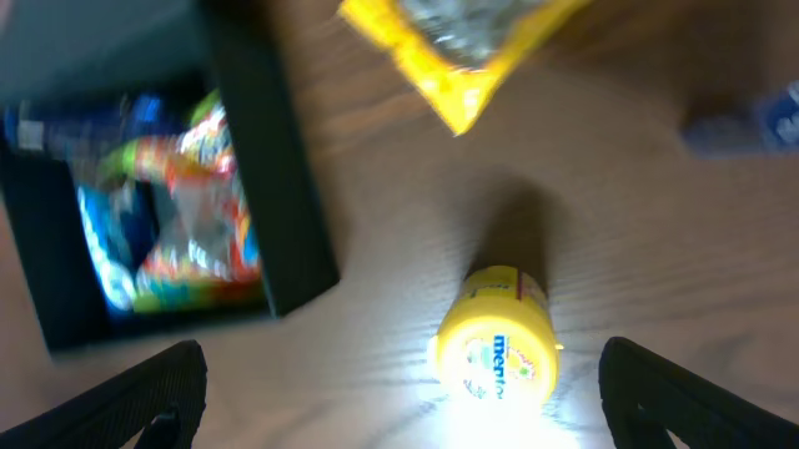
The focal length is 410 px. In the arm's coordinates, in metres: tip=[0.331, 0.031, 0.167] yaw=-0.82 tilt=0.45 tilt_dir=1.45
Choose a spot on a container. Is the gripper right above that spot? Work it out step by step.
Container: at (495, 343)
Going straight down, the gripper lands at: (477, 252)
Error right in the picture ~ 0.018 m
Error up in the picture ~ -0.023 m
Picture right, in the arm's axes = (cos(yaw), sin(yaw)) = (cos(-0.82), sin(-0.82)) = (0.682, -0.731)
Picture up, in the arm's axes = (-sin(yaw), cos(yaw)) = (0.731, 0.682)
Move = error right * picture right + error up * picture up = 0.018 * (0.682, -0.731) + (-0.023) * (0.731, 0.682) = (-0.005, -0.029) m
Goal = tip + move = (0.331, 0.031) + (-0.005, -0.029) = (0.326, 0.002) m
Distance to move = sqrt((-0.005)**2 + (-0.029)**2) = 0.029 m
Lined up (within 0.02 m)? 0.029 >= 0.02, so no
